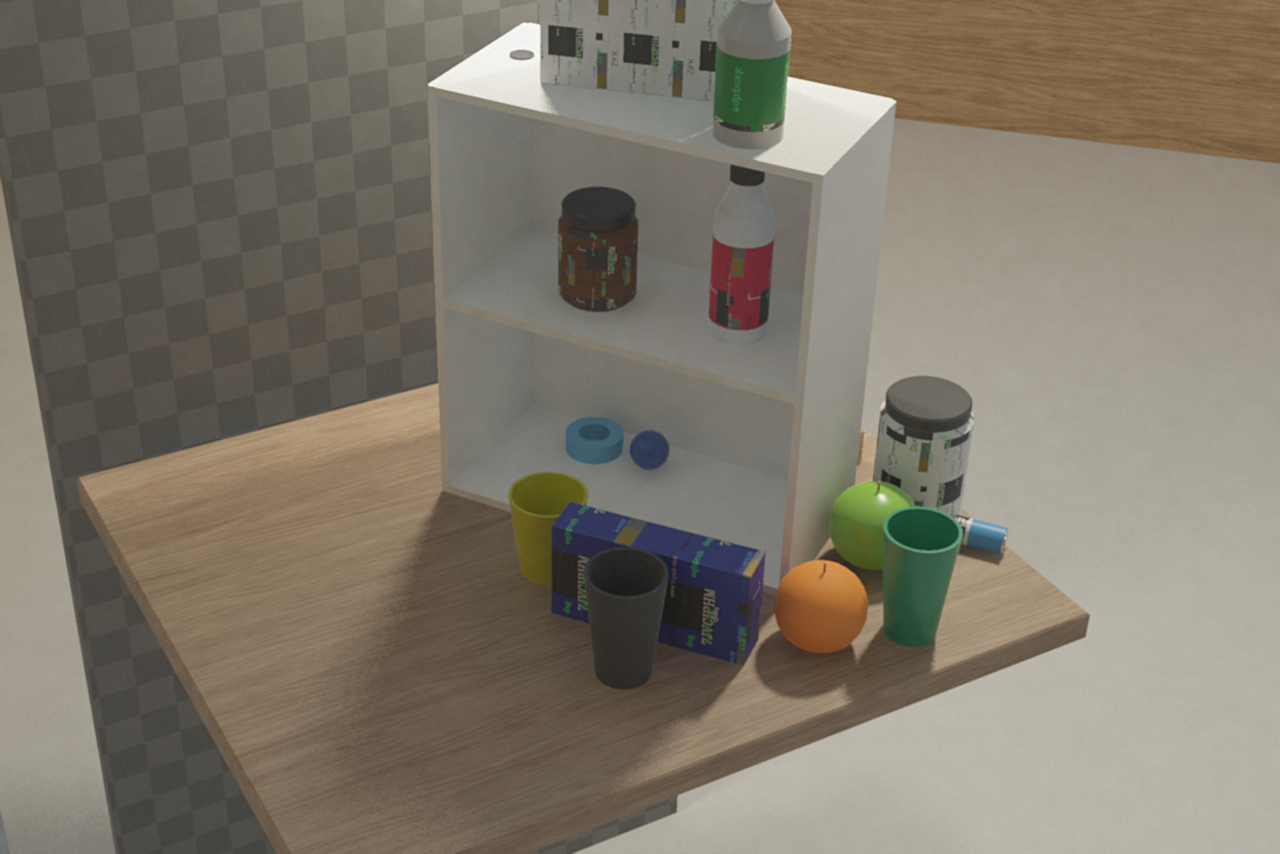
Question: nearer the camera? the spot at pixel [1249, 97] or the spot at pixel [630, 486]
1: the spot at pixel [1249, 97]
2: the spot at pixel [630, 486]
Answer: 2

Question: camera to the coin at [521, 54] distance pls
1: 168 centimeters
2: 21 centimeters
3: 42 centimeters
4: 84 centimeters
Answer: 1

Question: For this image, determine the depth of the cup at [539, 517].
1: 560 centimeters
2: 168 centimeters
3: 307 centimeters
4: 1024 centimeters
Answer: 2

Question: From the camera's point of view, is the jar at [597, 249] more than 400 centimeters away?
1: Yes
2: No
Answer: 2

